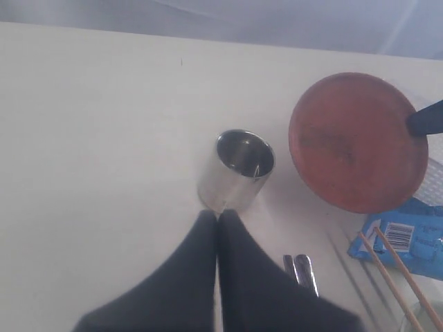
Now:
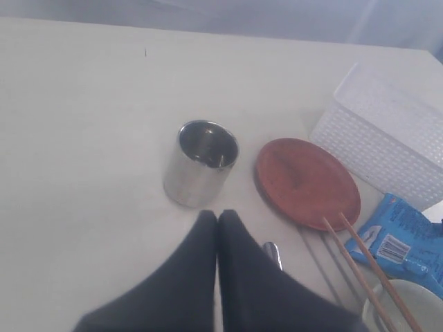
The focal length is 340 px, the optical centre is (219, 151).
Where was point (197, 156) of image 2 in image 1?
[233, 165]
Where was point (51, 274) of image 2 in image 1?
[92, 274]
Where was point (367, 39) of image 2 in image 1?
[401, 50]
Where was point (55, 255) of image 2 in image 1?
[96, 255]
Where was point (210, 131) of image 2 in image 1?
[247, 142]
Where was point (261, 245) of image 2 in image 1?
[294, 257]
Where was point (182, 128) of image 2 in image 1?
[219, 137]
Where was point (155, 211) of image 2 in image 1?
[190, 217]
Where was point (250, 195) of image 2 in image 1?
[282, 205]
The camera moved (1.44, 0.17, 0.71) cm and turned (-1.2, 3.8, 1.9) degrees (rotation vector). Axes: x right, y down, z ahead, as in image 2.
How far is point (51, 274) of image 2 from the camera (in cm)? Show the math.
Match in image 1: (92, 274)
Lens distortion: small
Without the rotation = (92, 274) rotated by (1.2, -3.8, -1.9) degrees = (71, 274)
Parallax in x = 71 − 51 = 20 px
Pixels from centre = 71 − 219 = -148 px
Depth = (focal length × move right − pixels from centre × move ahead) / parallax = (340 × 1.44 − (-148) × 0.71) / 20 = (489.6 − (-105.08)) / 20 = 594.68 / 20 = 29.7 cm
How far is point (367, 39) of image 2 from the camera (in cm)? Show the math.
Match in image 1: (401, 50)
Lens distortion: small
Without the rotation = (401, 50) rotated by (1.2, -3.8, -1.9) degrees = (371, 40)
Parallax in x = 371 − 367 = 4 px, too small to triangulate
Depth ≈ 117.5 cm
